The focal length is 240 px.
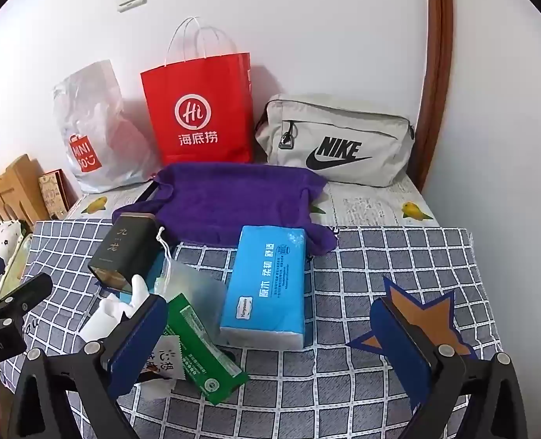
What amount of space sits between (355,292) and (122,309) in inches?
11.93

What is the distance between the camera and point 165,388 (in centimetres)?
21.3

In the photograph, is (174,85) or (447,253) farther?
(174,85)

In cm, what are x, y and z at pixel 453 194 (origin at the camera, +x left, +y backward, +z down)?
(-50.0, -51.6, -7.2)

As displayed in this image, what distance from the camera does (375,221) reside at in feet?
1.399

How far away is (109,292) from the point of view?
1.035 feet

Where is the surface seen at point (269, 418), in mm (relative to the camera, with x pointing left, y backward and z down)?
(1, -191, 210)

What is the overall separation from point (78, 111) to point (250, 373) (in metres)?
0.594

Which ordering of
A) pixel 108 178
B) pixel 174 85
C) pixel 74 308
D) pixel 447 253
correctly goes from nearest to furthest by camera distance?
pixel 74 308 → pixel 447 253 → pixel 174 85 → pixel 108 178

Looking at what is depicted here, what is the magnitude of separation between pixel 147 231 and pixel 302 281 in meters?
0.246

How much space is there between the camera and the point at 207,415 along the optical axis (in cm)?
19.4

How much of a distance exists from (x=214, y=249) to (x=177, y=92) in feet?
1.147

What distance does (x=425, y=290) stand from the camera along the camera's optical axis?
30.3 cm

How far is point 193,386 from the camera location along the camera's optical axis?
0.720 ft

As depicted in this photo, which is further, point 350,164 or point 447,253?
point 350,164

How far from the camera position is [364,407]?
0.188 m

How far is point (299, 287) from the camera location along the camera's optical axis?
0.261 m

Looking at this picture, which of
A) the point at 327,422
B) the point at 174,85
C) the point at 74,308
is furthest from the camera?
the point at 174,85

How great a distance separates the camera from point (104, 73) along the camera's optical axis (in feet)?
1.178

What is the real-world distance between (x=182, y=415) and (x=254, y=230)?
0.260 metres

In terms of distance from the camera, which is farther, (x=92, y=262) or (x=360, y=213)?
(x=360, y=213)

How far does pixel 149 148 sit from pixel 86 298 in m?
0.396

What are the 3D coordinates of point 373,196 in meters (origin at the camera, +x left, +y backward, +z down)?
(-0.225, -0.490, -0.052)
